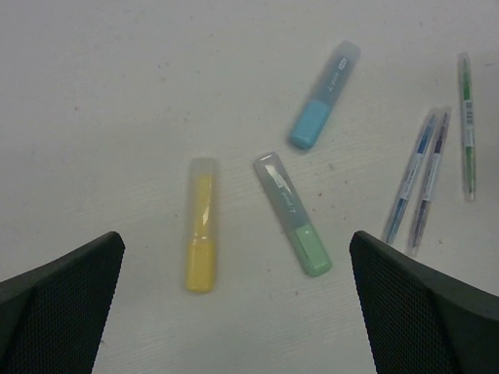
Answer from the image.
Query: How far do the arm's fingertips sit from the yellow marker at (202,231) (centimeters)? Leave out the unit.
Result: 18.9
Query: How far in front of the end effector tip, along its axis, is the light-blue marker at (312,118) (centimeters)? Leave out the unit.
Result: 20.4
Query: sideways move needed to align with the light-blue marker at (312,118) (centimeters)? Leave out the unit. Count right as positive.
Result: 6.4
Query: Distance, please: fingertips to the green marker at (463,58). Give it in centimeters. Leave out the unit.
Result: 36.8
